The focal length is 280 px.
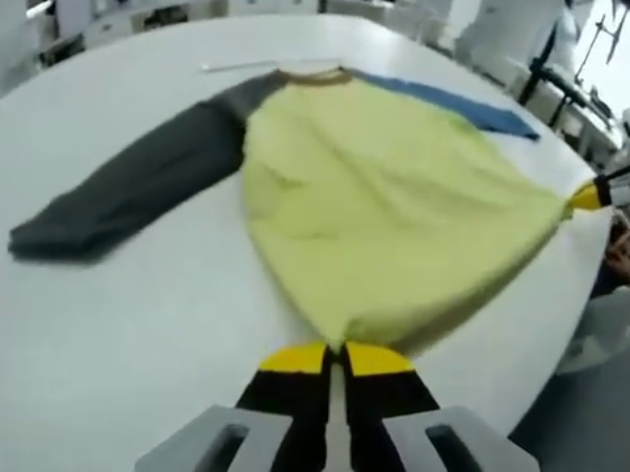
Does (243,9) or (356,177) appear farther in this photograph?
(243,9)

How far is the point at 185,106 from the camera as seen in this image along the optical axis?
0.30 metres

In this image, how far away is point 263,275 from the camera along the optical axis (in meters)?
0.18

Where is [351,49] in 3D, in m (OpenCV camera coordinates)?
(0.076, -0.427, 0.532)

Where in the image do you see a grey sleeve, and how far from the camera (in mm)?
(126, 193), 200 mm

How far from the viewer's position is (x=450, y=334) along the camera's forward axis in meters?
0.16

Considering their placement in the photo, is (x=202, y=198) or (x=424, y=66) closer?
(x=202, y=198)

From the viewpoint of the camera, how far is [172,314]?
6.02 inches

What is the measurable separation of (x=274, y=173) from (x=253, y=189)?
2.4cm

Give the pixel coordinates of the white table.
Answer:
(100, 350)

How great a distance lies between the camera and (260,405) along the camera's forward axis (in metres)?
0.07

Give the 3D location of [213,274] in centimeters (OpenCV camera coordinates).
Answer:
(-6.7, 2.5, 17.3)

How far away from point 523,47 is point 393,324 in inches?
191.99

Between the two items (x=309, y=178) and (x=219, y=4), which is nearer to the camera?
(x=309, y=178)

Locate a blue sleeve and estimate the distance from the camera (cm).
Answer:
(454,101), 41.4 cm

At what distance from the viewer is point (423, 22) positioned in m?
1.87

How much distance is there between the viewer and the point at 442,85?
468 mm

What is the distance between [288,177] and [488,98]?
56.2cm

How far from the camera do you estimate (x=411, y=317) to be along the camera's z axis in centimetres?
14.7

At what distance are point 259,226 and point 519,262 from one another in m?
0.23
